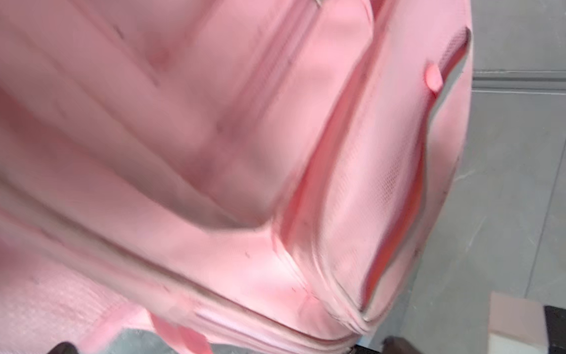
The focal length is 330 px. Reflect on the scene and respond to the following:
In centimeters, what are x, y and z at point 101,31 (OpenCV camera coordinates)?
(-5.4, -4.1, 9.1)

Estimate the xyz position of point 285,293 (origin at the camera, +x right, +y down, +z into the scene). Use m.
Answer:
(0.000, 0.055, 0.171)

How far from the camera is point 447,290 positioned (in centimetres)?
81.5

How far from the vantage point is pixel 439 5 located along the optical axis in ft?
0.74

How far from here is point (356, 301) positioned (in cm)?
20.6

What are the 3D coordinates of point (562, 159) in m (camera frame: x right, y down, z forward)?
(0.563, -0.034, 0.787)

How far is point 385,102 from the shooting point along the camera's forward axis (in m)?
0.19

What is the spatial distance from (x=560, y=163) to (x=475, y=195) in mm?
158

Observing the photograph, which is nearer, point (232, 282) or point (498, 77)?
point (232, 282)

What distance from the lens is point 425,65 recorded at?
231 millimetres

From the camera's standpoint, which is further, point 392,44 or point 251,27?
point 392,44

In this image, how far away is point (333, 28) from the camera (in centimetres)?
15.0

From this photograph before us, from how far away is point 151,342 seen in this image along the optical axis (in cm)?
23.2

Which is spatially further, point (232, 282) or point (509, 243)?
point (509, 243)

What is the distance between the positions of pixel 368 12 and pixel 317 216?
9.1 centimetres

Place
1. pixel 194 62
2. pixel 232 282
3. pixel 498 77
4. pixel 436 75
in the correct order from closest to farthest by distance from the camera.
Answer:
pixel 194 62 → pixel 232 282 → pixel 436 75 → pixel 498 77

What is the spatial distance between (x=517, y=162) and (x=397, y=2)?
0.79m

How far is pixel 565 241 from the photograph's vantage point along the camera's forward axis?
748 millimetres

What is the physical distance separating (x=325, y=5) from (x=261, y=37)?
3.2 cm

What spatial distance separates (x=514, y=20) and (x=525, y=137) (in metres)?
0.26

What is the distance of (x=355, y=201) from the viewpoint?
18.3 cm

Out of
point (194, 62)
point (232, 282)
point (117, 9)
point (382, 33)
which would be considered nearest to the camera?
point (117, 9)

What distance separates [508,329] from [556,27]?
2.381 feet
